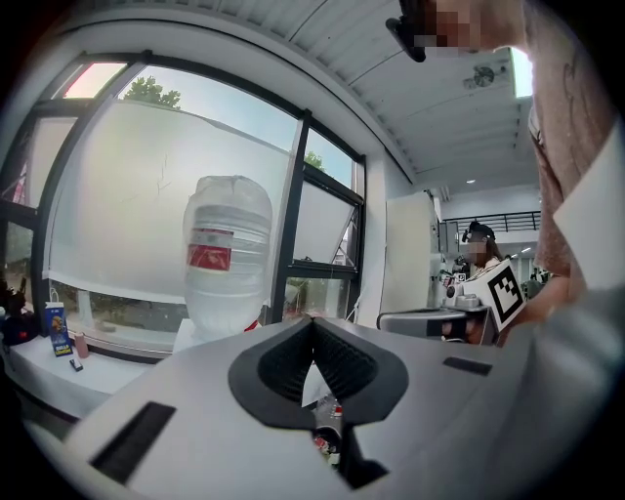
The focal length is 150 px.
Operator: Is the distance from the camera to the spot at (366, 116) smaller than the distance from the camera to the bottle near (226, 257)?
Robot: no
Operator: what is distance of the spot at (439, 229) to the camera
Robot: 1584 mm
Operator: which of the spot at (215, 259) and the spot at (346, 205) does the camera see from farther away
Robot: the spot at (346, 205)
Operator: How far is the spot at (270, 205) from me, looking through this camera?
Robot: 467 mm
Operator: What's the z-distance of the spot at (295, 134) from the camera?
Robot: 1155 mm
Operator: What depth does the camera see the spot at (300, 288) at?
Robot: 1281 mm
